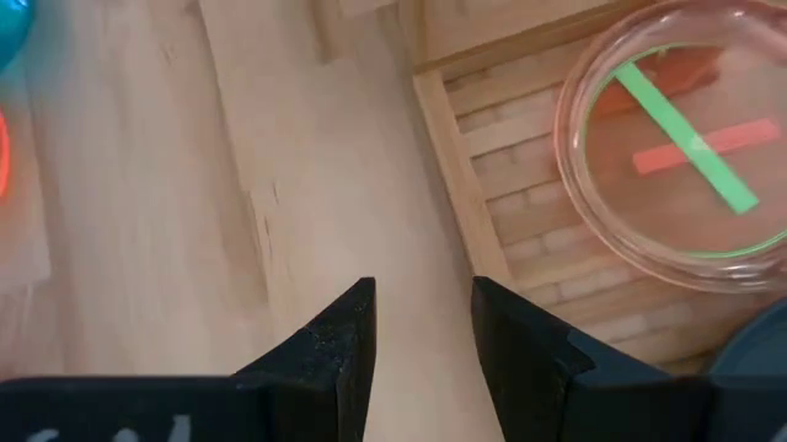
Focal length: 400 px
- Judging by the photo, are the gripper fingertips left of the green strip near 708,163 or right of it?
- Left.
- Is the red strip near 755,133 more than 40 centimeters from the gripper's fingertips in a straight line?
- Nope.
